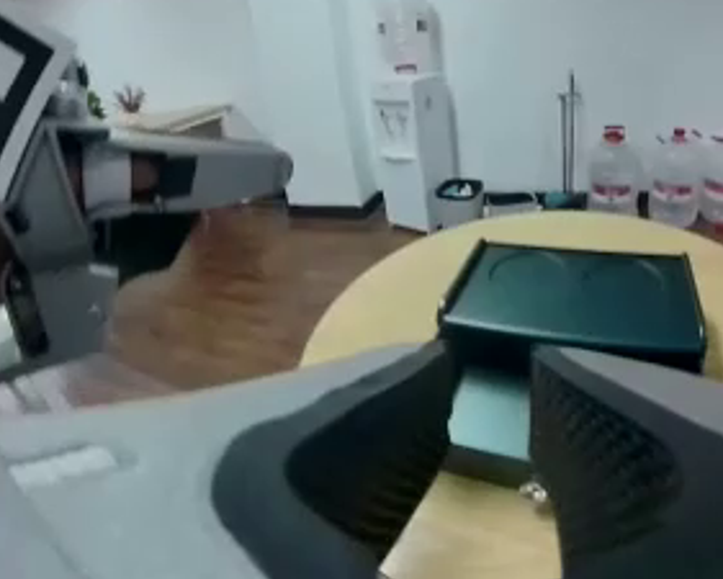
Tell me how far into the scene pixel (358, 253) sits, measured from the camera. Answer: 6 feet from the camera.
closer to camera: pixel (178, 346) or the box at (577, 299)? Answer: The box at (577, 299) is the nearer one.
am i right that pixel (587, 268) is further from camera than pixel (680, 194)
True or false? Answer: False.
How far away from the viewer does pixel (420, 93) sit? Answer: It's about 5 feet away.
Distance between the box at (577, 299) and pixel (420, 93) please Answer: Best guess: 5 feet.
How much distance lies between pixel (178, 346) and pixel (366, 176), point to point? Answer: Around 4 feet, point to point.
Quick check: how far is pixel (587, 268) from pixel (315, 271)? Answer: roughly 5 feet
Based on this photo, what's the distance between pixel (680, 194) and pixel (358, 253)? Answer: Estimated: 5 feet.
